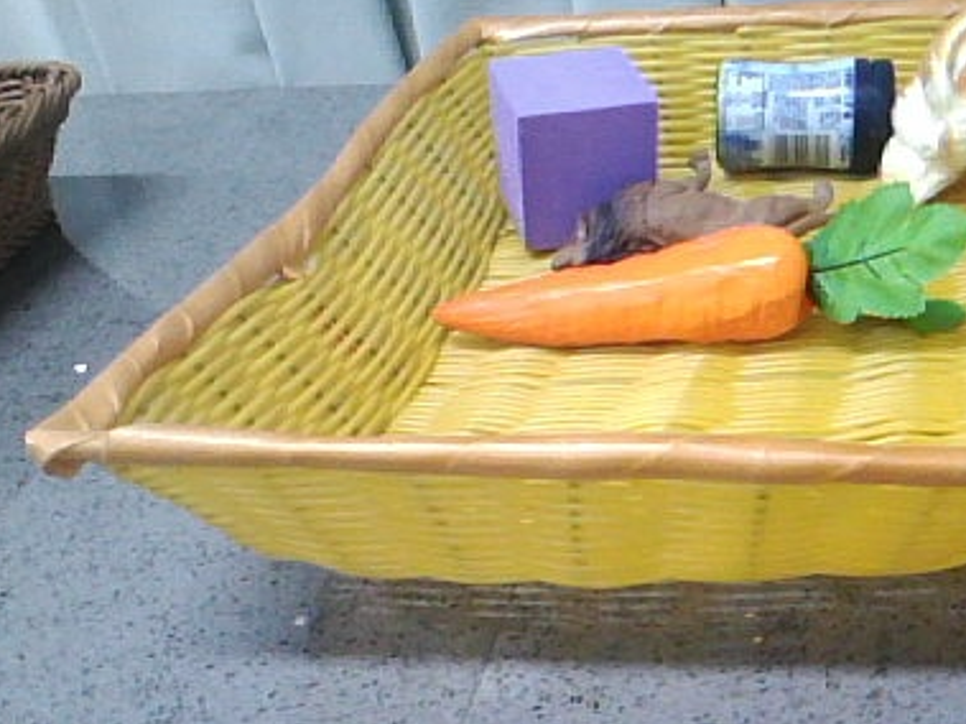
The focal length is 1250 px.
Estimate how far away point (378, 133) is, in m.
0.513
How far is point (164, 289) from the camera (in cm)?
56.9
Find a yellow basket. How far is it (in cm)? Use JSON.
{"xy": [556, 483], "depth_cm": 29.4}
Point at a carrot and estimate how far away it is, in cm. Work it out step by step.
Pixel: (732, 284)
Edge pixels: (459, 297), (805, 280)
Apparent size = sqrt((805 - 459)**2 + (297 - 280)**2) = 346 px
True size ~ 13.2 cm
Depth = focal length * true size / apparent size = 1250 * 13.2 / 346 = 47.7 cm
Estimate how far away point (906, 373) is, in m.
0.437
